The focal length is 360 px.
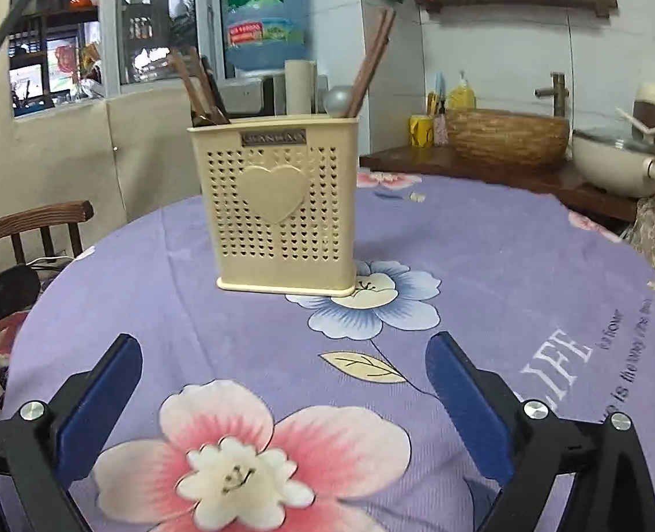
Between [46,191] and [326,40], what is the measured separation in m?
1.006

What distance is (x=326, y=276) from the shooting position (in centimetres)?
32.0

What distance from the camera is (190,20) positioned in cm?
101.5

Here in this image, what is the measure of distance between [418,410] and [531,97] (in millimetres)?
1222

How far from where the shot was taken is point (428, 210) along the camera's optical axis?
530 mm

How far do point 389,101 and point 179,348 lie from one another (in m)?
1.080

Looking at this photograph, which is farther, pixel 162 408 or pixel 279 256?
pixel 279 256

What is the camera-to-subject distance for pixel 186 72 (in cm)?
27.8

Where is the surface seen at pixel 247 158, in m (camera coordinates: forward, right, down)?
(0.272, -0.064, -0.086)

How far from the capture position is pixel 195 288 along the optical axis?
1.100 ft

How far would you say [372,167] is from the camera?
3.322 ft

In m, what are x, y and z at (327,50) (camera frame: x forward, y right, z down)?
(1.007, 0.019, -0.699)

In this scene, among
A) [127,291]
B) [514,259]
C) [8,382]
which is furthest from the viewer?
[514,259]

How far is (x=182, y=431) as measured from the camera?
18.3 centimetres

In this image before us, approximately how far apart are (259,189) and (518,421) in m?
0.256

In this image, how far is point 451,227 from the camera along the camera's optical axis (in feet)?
1.504

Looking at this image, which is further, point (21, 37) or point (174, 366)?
point (21, 37)

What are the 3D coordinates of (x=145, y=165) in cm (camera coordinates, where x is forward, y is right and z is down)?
(100.6, -58.7, -32.2)

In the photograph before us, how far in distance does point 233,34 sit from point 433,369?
1.138 meters

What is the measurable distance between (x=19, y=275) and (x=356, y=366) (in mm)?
210

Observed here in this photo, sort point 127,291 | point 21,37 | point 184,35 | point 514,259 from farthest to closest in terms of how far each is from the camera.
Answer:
1. point 184,35
2. point 21,37
3. point 514,259
4. point 127,291

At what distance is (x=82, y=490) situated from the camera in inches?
5.12
